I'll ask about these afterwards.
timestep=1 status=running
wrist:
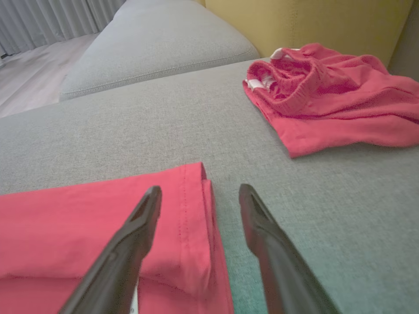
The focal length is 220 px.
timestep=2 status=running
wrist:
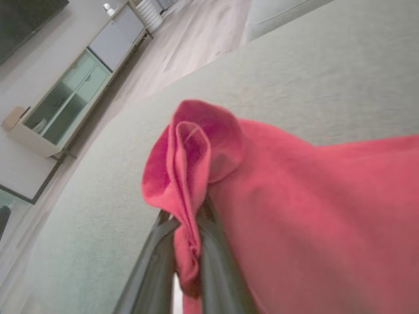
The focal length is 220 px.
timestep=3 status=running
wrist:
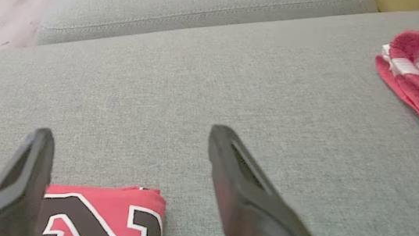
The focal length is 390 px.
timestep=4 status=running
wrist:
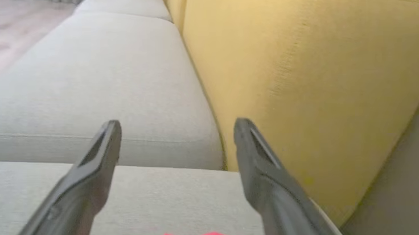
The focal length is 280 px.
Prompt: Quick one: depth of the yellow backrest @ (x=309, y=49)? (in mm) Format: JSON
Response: {"answer_mm": 453}

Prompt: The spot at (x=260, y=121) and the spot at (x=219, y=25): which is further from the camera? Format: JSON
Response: {"answer": "spot at (x=219, y=25)"}

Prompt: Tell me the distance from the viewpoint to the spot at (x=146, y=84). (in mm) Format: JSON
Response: {"answer_mm": 688}

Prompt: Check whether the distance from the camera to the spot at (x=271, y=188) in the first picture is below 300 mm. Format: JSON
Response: {"answer": true}

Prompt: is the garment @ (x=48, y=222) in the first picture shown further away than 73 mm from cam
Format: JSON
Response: {"answer": true}

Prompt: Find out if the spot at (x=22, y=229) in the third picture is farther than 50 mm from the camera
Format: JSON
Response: {"answer": true}

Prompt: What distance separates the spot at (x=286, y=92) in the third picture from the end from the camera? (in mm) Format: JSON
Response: {"answer_mm": 233}

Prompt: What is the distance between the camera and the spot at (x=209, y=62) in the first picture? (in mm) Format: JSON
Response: {"answer_mm": 550}

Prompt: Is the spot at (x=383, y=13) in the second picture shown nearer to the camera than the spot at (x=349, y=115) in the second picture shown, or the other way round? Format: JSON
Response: {"answer": "spot at (x=349, y=115) in the second picture shown"}

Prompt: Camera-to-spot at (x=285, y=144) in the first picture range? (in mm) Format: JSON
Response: {"answer_mm": 194}

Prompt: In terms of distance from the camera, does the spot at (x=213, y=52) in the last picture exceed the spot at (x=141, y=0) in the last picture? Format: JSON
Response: {"answer": false}

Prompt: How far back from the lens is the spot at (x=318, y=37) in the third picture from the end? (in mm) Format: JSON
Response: {"answer_mm": 266}

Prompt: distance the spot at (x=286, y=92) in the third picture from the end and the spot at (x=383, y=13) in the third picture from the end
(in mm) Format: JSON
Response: {"answer_mm": 119}

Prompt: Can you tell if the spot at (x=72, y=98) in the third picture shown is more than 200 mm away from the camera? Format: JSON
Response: {"answer": true}

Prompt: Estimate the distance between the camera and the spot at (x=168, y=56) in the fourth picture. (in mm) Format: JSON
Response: {"answer_mm": 917}

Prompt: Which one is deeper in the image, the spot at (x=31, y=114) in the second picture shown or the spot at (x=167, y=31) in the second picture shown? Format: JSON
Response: {"answer": "spot at (x=167, y=31) in the second picture shown"}

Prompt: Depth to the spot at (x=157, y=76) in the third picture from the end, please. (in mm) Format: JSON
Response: {"answer_mm": 1851}

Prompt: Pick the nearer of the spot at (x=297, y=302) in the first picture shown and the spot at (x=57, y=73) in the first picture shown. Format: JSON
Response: {"answer": "spot at (x=297, y=302) in the first picture shown"}

